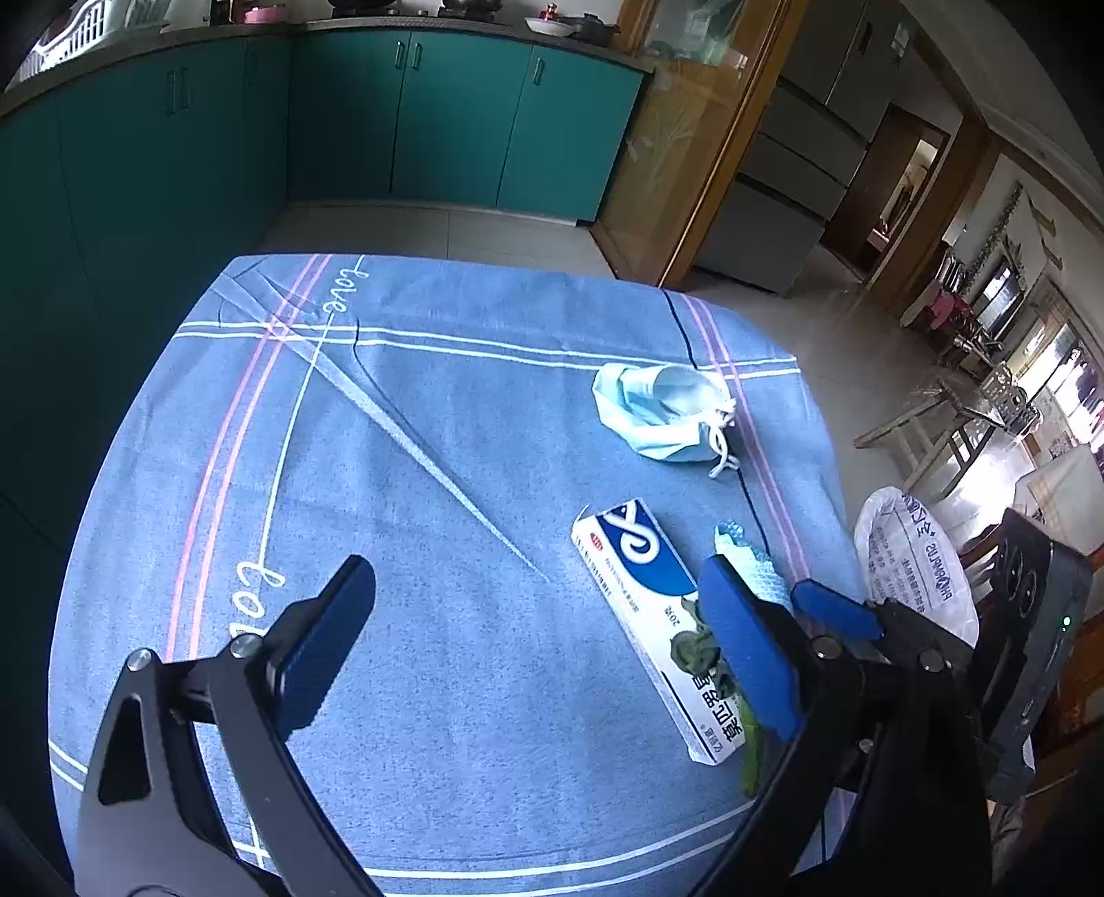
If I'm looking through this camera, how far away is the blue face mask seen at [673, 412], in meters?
It's roughly 0.242 meters from the lens.
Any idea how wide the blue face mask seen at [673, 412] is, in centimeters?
roughly 5.6 centimeters
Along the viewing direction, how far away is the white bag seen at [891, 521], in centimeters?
Close to 35.4 centimeters.
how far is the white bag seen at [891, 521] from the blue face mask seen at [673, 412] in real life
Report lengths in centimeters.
I get 36.4 centimeters.
